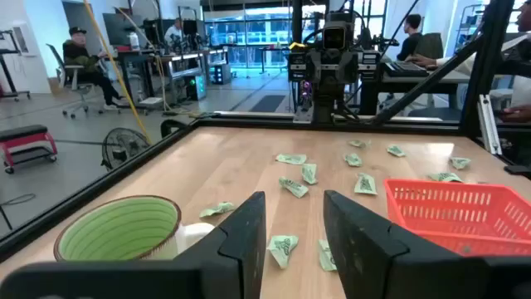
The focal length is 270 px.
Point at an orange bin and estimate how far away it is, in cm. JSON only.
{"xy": [470, 217], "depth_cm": 35.3}
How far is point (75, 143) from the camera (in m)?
3.309
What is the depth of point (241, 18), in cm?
451.9
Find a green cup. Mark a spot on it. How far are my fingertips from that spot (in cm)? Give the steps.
Where the fingertips would meet: pixel (292, 199), depth ≈ 11.0 cm
Green cup: pixel (126, 231), depth ≈ 24.0 cm
Forward = object depth - fingertip depth = 24.0 - 11.0 = 13.0 cm
Right of the fingertips ≈ -13.7 cm
Down from the fingertips ≈ 5.2 cm
Straight-line distance = √(forward² + right² + down²) = √(13.0² + (-13.7)² + 5.2²) = 19.6 cm
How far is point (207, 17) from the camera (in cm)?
458.2
